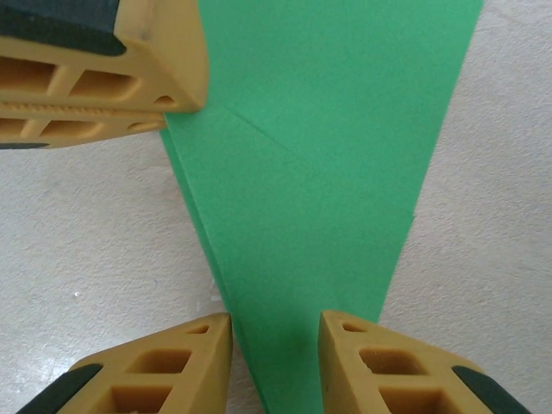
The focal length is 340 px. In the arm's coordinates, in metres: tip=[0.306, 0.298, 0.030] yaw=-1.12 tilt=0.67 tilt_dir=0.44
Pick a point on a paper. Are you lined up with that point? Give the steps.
Paper: pixel (319, 173)
Spot straight below the gripper: (276, 320)
Gap right in the picture: about 0.015 m
Gap up in the picture: about 0.047 m
Picture right, in the arm's axes = (cos(yaw), sin(yaw)) = (cos(-1.12), sin(-1.12)) = (0.436, -0.900)
Picture up, in the arm's axes = (-sin(yaw), cos(yaw)) = (0.900, 0.436)
Move = gap right * picture right + gap up * picture up = 0.015 * (0.436, -0.900) + 0.047 * (0.900, 0.436) = (0.049, 0.007) m
Goal = tip + move = (0.306, 0.298) + (0.049, 0.007) = (0.355, 0.305) m
Distance to move = sqrt(0.049^2 + 0.007^2) = 0.049 m
Lined up (within 0.02 m)? 0.049 >= 0.02, so no
